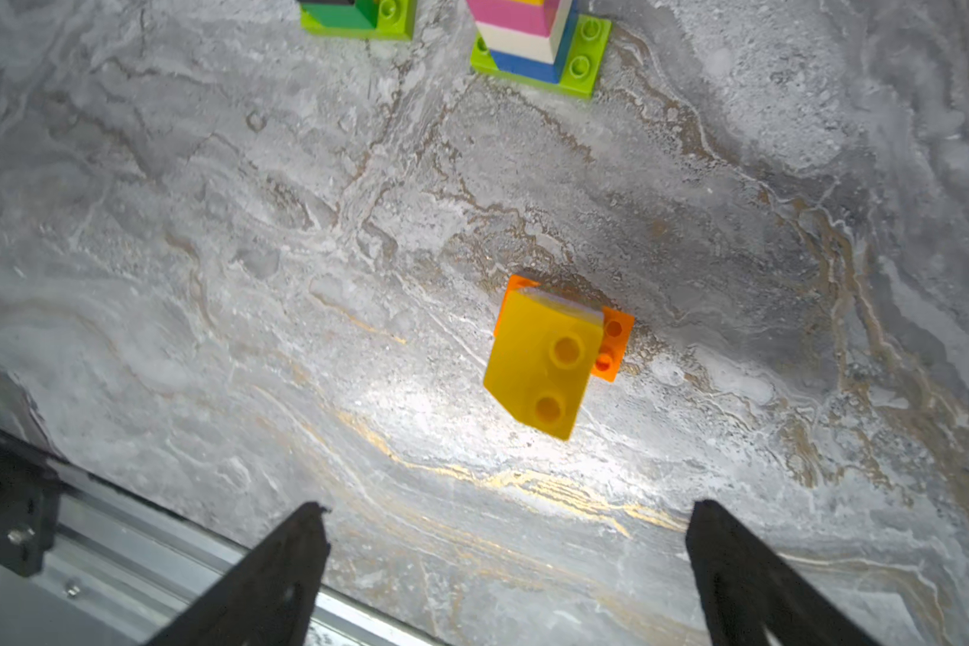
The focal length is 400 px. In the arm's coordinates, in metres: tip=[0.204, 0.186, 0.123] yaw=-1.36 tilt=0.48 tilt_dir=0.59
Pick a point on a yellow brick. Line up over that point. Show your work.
Yellow brick: at (547, 340)
Going straight down, the gripper lands at: (556, 400)
Error right in the image ≈ 0.006 m, ignoring height (the point only appears left of the landing spot because of the viewpoint)
Error up in the image ≈ 0.040 m
Image right, in the arm's axes = (cos(yaw), sin(yaw)) = (cos(-1.36), sin(-1.36)) = (0.209, -0.978)
Image up, in the arm's axes = (-sin(yaw), cos(yaw)) = (0.978, 0.209)
Move = error right × image right + error up × image up = 0.006 × (0.209, -0.978) + 0.040 × (0.978, 0.209) = (0.040, 0.002) m
Goal = tip + move = (0.204, 0.186) + (0.040, 0.002) = (0.244, 0.188) m
Length of the move = √(0.040² + 0.002²) = 0.040 m
Lined up already (within 0.02 m)? 0.040 ≥ 0.02, so no
